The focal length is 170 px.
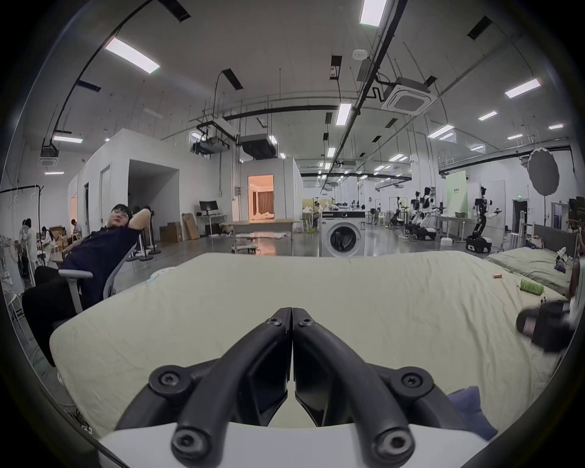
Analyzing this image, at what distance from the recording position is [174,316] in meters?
0.40

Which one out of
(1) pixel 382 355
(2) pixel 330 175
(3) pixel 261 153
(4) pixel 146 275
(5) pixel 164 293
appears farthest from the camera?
(2) pixel 330 175

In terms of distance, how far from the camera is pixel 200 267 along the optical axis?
0.83m

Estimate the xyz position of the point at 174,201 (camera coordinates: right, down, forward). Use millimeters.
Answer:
(-3737, -1038, 4544)

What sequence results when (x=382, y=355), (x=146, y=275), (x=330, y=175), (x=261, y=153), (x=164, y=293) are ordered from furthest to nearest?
1. (x=330, y=175)
2. (x=261, y=153)
3. (x=146, y=275)
4. (x=164, y=293)
5. (x=382, y=355)

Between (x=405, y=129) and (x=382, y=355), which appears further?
(x=405, y=129)

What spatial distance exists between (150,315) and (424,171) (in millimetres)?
8151

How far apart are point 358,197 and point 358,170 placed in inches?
59.01

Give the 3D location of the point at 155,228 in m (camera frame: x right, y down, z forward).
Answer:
(-4.687, -0.210, 4.696)

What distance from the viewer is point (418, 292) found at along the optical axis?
1.682ft

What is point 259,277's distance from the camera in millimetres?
743

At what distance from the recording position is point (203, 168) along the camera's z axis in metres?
5.66

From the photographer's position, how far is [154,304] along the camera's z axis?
429 millimetres

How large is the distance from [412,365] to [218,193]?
722.2 centimetres

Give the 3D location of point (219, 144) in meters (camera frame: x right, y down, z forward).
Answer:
(-2.612, -3.215, 5.281)

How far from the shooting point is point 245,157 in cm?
710.9

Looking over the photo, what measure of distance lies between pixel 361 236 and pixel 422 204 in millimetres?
3711

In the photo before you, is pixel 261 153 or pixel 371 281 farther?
pixel 261 153

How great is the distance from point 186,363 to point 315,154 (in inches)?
365.92

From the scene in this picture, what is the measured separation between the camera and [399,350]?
0.28 m

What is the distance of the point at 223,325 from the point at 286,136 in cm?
946.6

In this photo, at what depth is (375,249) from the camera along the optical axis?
3.50m

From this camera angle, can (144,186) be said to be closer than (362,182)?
Yes
